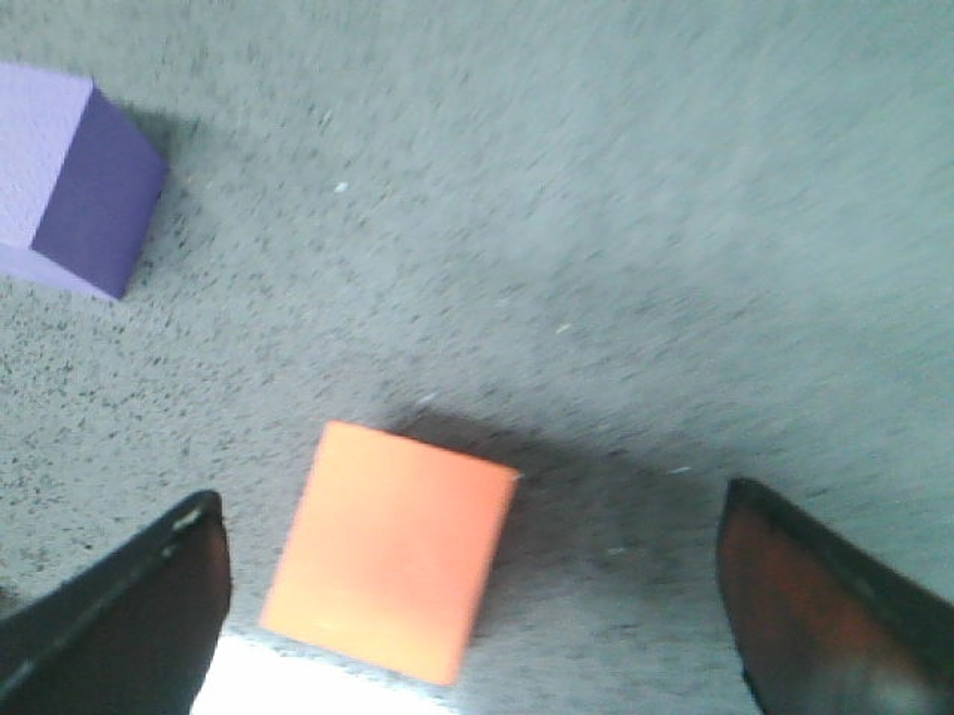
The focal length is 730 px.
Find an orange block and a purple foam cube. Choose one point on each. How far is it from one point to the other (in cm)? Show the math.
Orange block: pixel (379, 581), depth ≈ 21.0 cm
Purple foam cube: pixel (81, 175), depth ≈ 24.8 cm
Offset across the image ≈ 16.2 cm
Depth offset = 24.8 − 21.0 = 3.8 cm
Distance = √(offset across the image² + depth offset²) = √(16.2² + 3.8²) = 16.6 cm
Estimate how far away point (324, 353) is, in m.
0.29
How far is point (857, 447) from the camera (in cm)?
27.8
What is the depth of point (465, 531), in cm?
21.2
